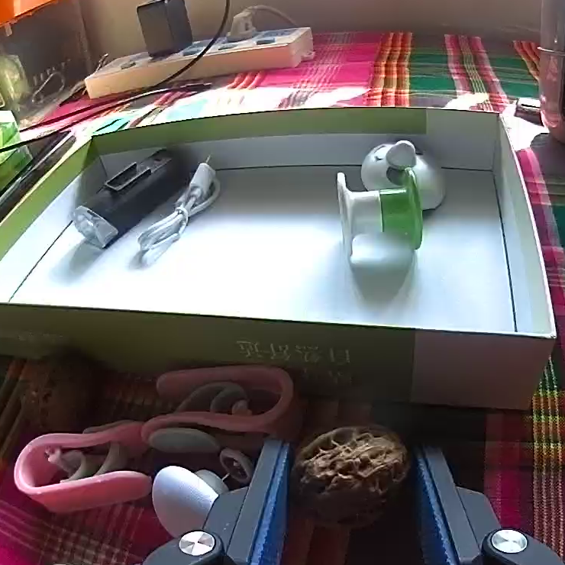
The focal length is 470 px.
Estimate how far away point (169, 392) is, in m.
0.145
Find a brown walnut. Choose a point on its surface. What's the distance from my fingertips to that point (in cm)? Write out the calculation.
Where the fingertips would meet: at (349, 465), depth ≈ 12.9 cm
Brown walnut: at (350, 482), depth ≈ 10.6 cm
Forward = object depth - fingertip depth = 10.6 - 12.9 = -2.3 cm
Right of the fingertips ≈ 0.0 cm
Down from the fingertips ≈ -0.3 cm
Total distance = sqrt(forward^2 + right^2 + down^2) = sqrt((-2.3)^2 + 0.0^2 + (-0.3)^2) = 2.3 cm
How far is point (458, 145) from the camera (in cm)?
21.8
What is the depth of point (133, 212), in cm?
22.0
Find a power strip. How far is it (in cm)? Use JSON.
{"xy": [254, 55], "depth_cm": 37.5}
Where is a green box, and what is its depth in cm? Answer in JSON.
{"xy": [274, 347], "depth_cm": 13.2}
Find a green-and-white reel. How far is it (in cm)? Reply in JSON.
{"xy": [381, 213], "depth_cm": 17.5}
